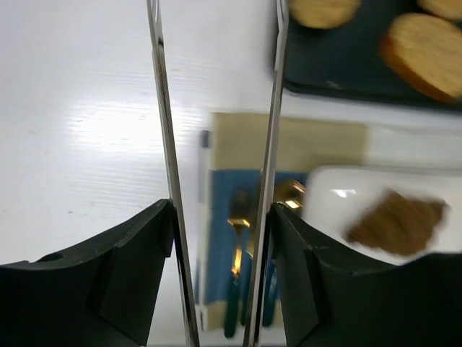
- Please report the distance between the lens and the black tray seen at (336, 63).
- 31.5 centimetres.
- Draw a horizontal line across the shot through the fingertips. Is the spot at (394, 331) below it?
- Yes.
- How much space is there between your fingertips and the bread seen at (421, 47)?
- 30.2 centimetres.
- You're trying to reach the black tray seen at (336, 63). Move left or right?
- Right.
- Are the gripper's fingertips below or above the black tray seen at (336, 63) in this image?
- Below.
